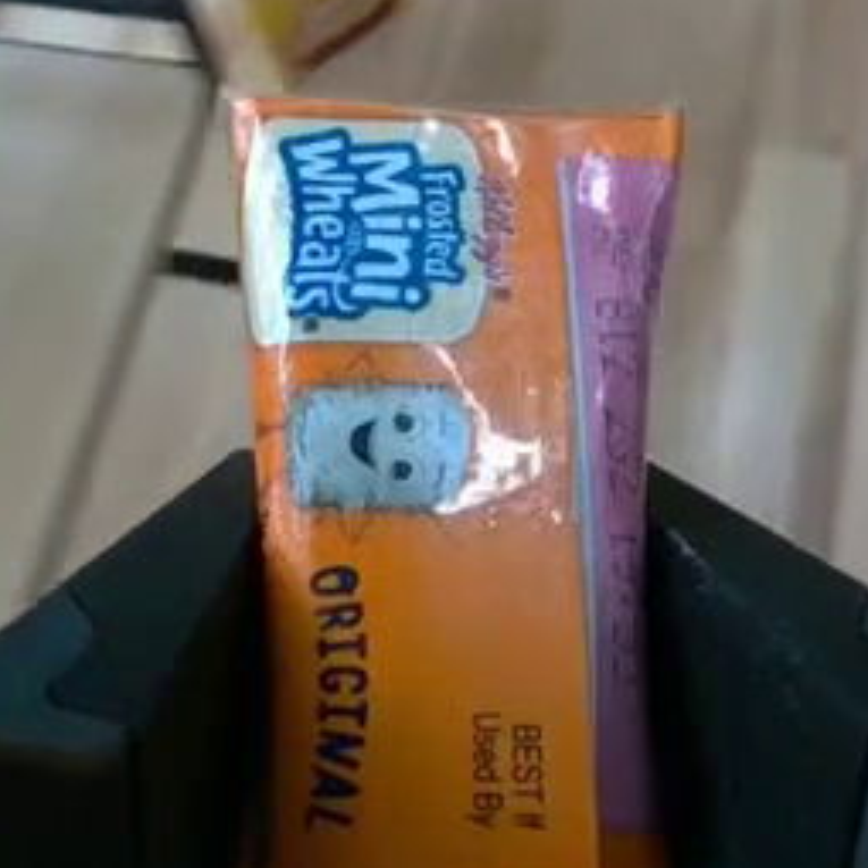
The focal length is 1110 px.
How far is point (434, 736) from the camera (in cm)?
7.8
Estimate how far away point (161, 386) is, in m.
0.432
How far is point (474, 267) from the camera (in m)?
0.090
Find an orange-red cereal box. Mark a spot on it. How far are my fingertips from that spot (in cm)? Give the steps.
Where the fingertips would meet: pixel (446, 505), depth ≈ 11.0 cm
Orange-red cereal box: pixel (451, 457), depth ≈ 8.4 cm
Ahead = object depth - fingertip depth = 8.4 - 11.0 = -2.6 cm
Right of the fingertips ≈ -0.2 cm
Down from the fingertips ≈ -0.8 cm
Straight-line distance = √(ahead² + right² + down²) = √((-2.6)² + (-0.2)² + (-0.8)²) = 2.7 cm
